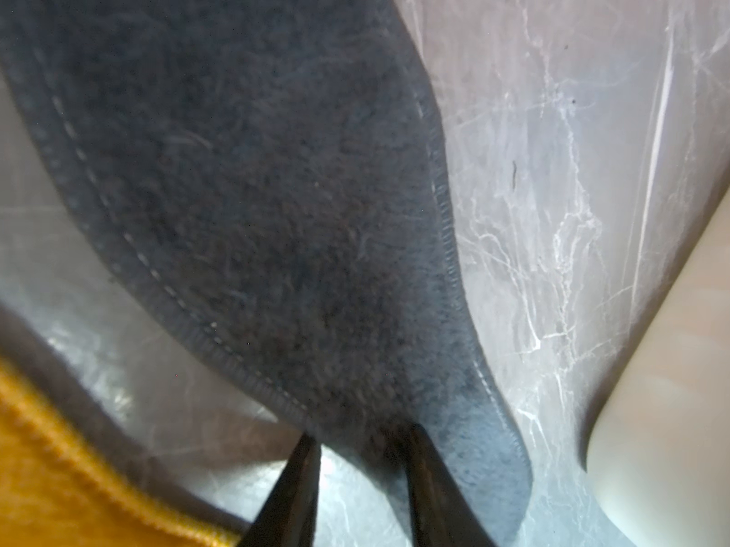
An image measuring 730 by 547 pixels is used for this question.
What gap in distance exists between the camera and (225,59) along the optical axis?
0.219 ft

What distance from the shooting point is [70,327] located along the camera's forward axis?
0.07 meters

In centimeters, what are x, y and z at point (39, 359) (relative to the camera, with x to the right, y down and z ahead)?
(-7.0, 1.7, 6.6)

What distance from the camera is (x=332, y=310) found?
0.09 meters

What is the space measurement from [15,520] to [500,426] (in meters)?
0.15

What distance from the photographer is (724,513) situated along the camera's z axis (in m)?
0.10

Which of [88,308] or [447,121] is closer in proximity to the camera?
[88,308]

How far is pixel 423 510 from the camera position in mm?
81

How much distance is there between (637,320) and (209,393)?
19.9cm

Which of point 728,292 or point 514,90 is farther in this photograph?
point 728,292

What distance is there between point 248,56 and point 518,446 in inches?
6.56

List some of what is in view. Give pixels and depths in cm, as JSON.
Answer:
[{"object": "dark grey insole", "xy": [269, 214], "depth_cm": 7.7}]

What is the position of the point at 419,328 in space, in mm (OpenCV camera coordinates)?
(18, 17, 102)

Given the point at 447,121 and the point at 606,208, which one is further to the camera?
the point at 606,208

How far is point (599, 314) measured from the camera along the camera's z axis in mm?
145

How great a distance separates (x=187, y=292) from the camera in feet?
0.24

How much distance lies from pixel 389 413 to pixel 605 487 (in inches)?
4.89

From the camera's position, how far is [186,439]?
0.269 ft
